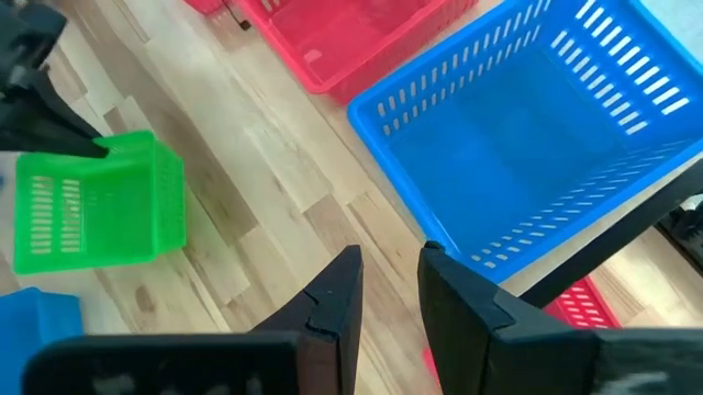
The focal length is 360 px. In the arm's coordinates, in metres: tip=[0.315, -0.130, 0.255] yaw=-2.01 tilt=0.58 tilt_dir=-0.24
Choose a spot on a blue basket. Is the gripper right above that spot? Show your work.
Blue basket: at (531, 122)
Where the gripper would land: (401, 269)
Offset right in the picture ~ 0.086 m
Offset up in the picture ~ 0.089 m
Picture right, in the arm's axes = (cos(yaw), sin(yaw)) = (cos(-2.01), sin(-2.01)) = (-0.425, -0.905)
Picture up, in the arm's axes = (-sin(yaw), cos(yaw)) = (0.905, -0.425)
Move = offset right * picture right + offset up * picture up = 0.086 * (-0.425, -0.905) + 0.089 * (0.905, -0.425) = (0.044, -0.116) m
Target = tip + move = (0.315, -0.130) + (0.044, -0.116) = (0.359, -0.246) m
Distance to move = sqrt(0.044**2 + (-0.116)**2) = 0.124 m
Lined up (within 0.02 m)? 0.124 >= 0.02, so no
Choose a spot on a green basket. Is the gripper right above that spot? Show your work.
Green basket: at (101, 206)
Where the gripper would land: (401, 269)
Offset right in the picture ~ -0.331 m
Offset up in the picture ~ 0.068 m
Picture right, in the arm's axes = (cos(yaw), sin(yaw)) = (cos(-2.01), sin(-2.01)) = (-0.425, -0.905)
Picture up, in the arm's axes = (-sin(yaw), cos(yaw)) = (0.905, -0.425)
Move = offset right * picture right + offset up * picture up = -0.331 * (-0.425, -0.905) + 0.068 * (0.905, -0.425) = (0.202, 0.271) m
Target = tip + move = (0.315, -0.130) + (0.202, 0.271) = (0.517, 0.141) m
Distance to move = sqrt(0.202**2 + 0.271**2) = 0.338 m
Lined up (within 0.02 m)? 0.338 >= 0.02, so no
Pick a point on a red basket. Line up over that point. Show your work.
Red basket: at (579, 307)
Where the gripper would land: (401, 269)
Offset right in the picture ~ 0.159 m
Offset up in the picture ~ -0.036 m
Picture right, in the arm's axes = (cos(yaw), sin(yaw)) = (cos(-2.01), sin(-2.01)) = (-0.425, -0.905)
Picture up, in the arm's axes = (-sin(yaw), cos(yaw)) = (0.905, -0.425)
Move = offset right * picture right + offset up * picture up = 0.159 * (-0.425, -0.905) + (-0.036) * (0.905, -0.425) = (-0.100, -0.129) m
Target = tip + move = (0.315, -0.130) + (-0.100, -0.129) = (0.215, -0.259) m
Distance to move = sqrt((-0.100)**2 + (-0.129)**2) = 0.163 m
Lined up before the move (within 0.02 m)? 0.163 >= 0.02, so no
